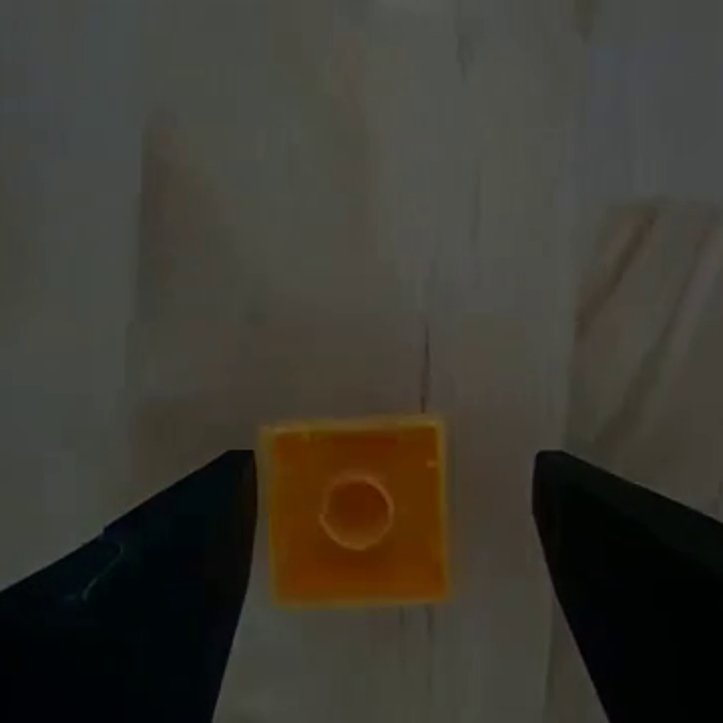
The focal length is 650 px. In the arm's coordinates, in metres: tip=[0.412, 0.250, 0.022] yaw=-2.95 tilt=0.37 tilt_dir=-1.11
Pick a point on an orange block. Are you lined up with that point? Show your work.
Orange block: pixel (354, 472)
Spot straight below the gripper: (403, 474)
Gap right in the picture ≈ -0.008 m
Gap up in the picture ≈ 0.000 m
Picture right, in the arm's axes = (cos(yaw), sin(yaw)) = (cos(-2.95), sin(-2.95)) = (-0.982, -0.190)
Picture up, in the arm's axes = (-sin(yaw), cos(yaw)) = (0.190, -0.982)
Move = gap right × picture right + gap up × picture up = -0.008 × (-0.982, -0.190) + 0.000 × (0.190, -0.982) = (0.008, 0.002) m
New position = tip + move = (0.412, 0.250) + (0.008, 0.002) = (0.420, 0.252) m
Length of the move = √(0.008² + 0.002²) = 0.008 m
Lined up (within 0.02 m)? 0.008 < 0.02, so yes
